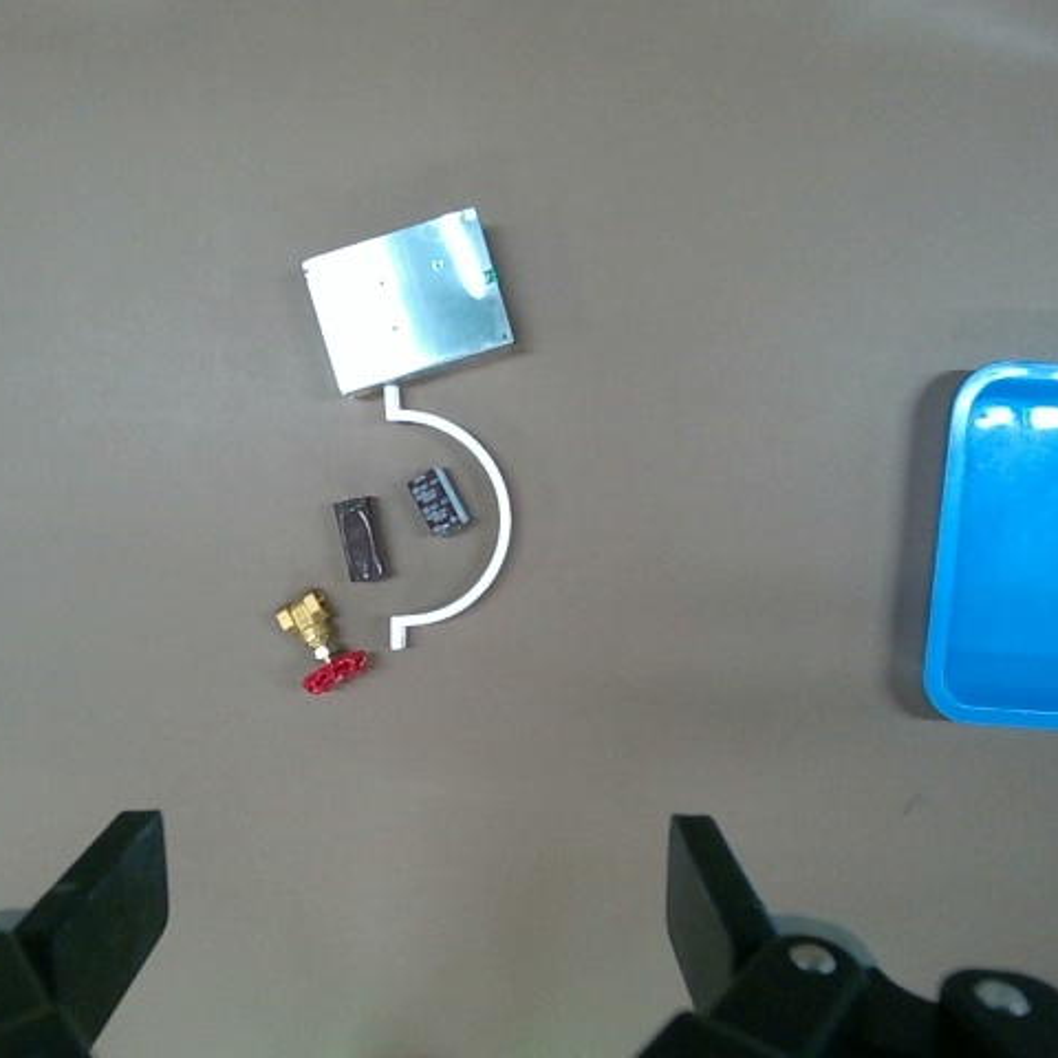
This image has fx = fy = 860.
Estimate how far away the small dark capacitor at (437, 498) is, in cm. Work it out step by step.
Real span ≈ 5.2 cm
Opposite edges: (424, 471), (455, 534)
Span in the image = sqrt((455 - 424)^2 + (534 - 471)^2) = 70 px
Depth = focal length * real span / span in the image = 860 * 5.2 / 70 = 63.9 cm
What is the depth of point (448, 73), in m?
0.63
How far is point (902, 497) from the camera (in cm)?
64.1
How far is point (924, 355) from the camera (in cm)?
63.1
